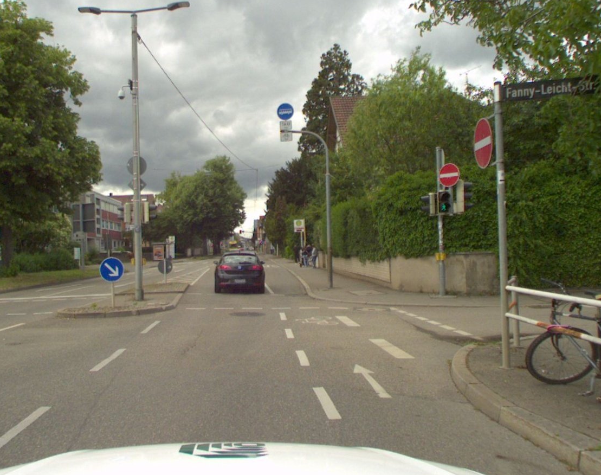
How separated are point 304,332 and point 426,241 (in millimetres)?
6914

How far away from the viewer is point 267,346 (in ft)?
26.6

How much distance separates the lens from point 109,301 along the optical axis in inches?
595

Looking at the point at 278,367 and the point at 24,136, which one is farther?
the point at 24,136

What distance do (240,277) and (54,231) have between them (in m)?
28.6

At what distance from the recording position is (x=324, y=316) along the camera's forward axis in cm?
1184

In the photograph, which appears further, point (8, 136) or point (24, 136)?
point (24, 136)

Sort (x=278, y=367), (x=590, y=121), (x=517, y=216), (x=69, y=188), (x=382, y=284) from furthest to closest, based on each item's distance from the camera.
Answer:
1. (x=69, y=188)
2. (x=382, y=284)
3. (x=517, y=216)
4. (x=278, y=367)
5. (x=590, y=121)

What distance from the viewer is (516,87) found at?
6.08 meters

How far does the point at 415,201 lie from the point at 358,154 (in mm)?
5428

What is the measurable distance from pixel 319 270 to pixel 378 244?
1406 cm

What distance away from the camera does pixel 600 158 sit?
696 centimetres

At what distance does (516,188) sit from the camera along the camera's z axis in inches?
594

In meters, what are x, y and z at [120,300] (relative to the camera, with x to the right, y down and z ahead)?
(-5.56, 1.90, 15.37)

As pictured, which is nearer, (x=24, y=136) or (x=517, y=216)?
(x=517, y=216)

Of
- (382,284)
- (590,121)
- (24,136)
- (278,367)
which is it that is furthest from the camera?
(24,136)

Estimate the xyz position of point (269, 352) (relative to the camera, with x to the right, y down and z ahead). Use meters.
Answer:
(-0.50, 1.65, 7.64)

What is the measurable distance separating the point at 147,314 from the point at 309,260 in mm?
26191

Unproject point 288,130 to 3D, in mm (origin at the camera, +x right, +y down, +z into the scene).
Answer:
(-597, -3744, 18871)

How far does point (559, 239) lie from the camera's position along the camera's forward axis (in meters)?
15.4

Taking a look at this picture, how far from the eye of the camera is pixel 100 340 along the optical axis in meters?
8.60

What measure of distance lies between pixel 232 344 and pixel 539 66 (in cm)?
582

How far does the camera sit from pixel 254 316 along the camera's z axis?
11655 mm
